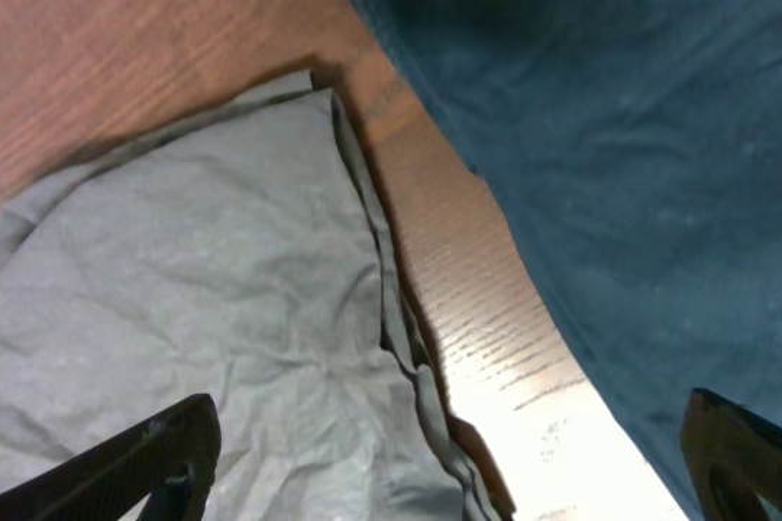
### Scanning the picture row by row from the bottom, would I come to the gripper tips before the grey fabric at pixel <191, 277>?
Yes.

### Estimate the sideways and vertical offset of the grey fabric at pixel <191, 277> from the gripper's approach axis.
Left 5.7 in and down 1.9 in.

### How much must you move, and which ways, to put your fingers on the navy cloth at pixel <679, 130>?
Right 4.3 in, up 1.4 in and forward 6.1 in.

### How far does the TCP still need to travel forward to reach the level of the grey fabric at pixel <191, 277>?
6.5 in.

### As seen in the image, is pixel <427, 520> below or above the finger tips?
Below.

